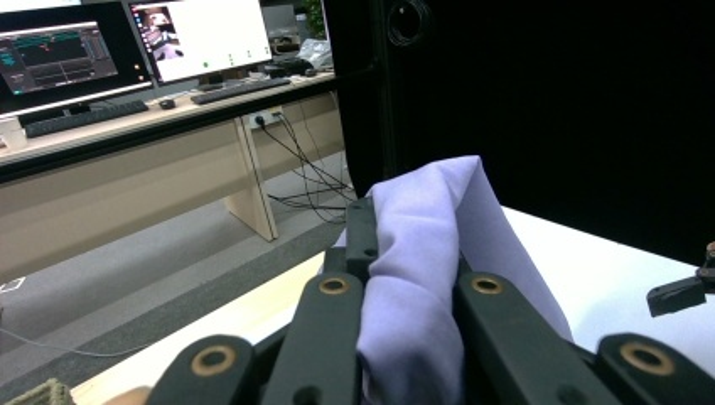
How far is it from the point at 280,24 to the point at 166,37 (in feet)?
11.854

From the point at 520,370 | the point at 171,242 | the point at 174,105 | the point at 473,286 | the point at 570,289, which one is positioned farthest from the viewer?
the point at 171,242

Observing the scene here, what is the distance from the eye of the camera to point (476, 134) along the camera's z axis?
1.303 m

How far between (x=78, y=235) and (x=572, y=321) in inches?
63.74

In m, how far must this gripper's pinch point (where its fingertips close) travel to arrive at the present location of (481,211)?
0.035

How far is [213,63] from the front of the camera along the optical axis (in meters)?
1.839

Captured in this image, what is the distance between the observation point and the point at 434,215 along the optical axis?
88 millimetres

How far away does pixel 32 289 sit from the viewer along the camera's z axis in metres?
1.805

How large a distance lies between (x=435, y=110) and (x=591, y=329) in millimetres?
1108

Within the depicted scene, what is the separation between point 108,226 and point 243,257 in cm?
59.6

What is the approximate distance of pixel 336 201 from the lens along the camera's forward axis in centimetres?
221.7

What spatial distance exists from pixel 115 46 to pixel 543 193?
5.896 feet

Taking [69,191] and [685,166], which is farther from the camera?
[69,191]

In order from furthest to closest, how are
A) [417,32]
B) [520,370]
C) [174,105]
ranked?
1. [174,105]
2. [417,32]
3. [520,370]

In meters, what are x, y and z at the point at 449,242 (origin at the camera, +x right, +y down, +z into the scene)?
(0.021, 0.009, 0.082)

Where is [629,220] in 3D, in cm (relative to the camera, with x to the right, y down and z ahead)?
(76.9, 4.8, 102.0)

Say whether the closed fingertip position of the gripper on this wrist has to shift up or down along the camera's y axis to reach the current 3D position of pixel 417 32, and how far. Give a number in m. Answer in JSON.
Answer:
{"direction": "up", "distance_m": 0.589}

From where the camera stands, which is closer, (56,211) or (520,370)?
(520,370)

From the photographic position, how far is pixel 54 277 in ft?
6.154

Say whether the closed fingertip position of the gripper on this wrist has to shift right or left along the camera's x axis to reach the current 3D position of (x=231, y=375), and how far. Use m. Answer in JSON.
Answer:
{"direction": "left", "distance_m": 0.028}

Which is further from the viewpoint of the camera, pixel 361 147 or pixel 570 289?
pixel 361 147

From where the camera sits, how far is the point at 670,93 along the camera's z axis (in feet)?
2.757

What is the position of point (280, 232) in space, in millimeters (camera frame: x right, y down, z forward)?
(-411, 158, 1992)

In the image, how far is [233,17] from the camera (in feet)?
5.968

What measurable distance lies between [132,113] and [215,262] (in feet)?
2.519

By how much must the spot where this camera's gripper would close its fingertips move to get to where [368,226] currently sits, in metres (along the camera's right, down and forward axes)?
(-0.006, -0.001, -0.015)

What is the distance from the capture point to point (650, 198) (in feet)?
3.150
